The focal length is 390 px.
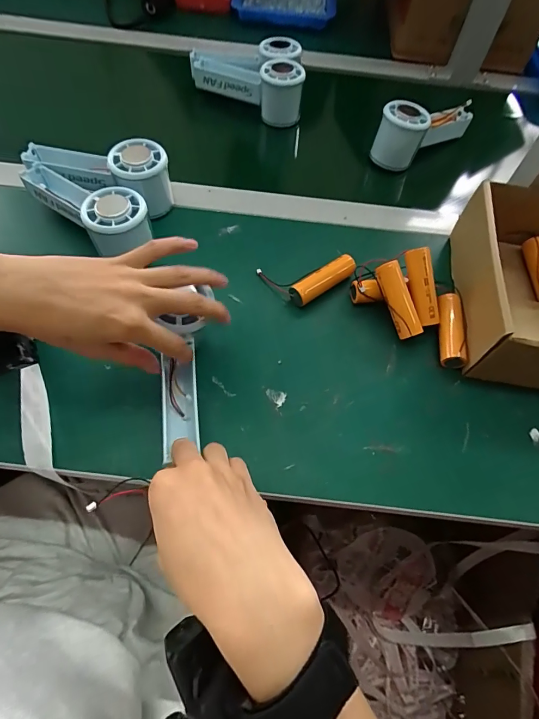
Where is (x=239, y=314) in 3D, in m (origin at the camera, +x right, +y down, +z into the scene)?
(-0.029, -0.044, 0.377)

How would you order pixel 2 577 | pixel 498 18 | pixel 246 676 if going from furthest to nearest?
1. pixel 498 18
2. pixel 2 577
3. pixel 246 676

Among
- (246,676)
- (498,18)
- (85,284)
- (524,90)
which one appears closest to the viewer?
(246,676)

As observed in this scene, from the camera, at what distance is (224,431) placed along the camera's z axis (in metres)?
0.32

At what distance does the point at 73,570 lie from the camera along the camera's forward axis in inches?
14.77

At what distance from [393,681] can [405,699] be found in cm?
3.5

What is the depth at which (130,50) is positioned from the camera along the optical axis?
60.9 cm

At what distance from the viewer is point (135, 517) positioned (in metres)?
0.47

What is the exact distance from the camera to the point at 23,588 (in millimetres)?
346

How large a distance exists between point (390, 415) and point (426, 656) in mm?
639

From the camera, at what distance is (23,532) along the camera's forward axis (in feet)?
1.32

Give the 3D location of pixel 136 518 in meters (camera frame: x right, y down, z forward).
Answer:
(-0.161, 0.193, 0.470)

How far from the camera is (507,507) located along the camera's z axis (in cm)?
29.8

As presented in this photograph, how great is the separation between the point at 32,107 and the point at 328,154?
56.0 cm

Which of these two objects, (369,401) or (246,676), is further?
(369,401)

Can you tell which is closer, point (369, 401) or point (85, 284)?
point (85, 284)

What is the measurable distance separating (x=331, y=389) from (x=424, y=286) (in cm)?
12.8

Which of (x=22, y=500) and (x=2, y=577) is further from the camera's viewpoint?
(x=22, y=500)

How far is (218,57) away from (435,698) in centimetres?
108.1

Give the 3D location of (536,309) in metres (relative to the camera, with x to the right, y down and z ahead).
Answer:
(0.273, -0.051, 0.397)

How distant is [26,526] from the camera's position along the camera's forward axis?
410 millimetres

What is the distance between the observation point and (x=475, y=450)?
32.0cm

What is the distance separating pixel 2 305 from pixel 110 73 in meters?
0.61
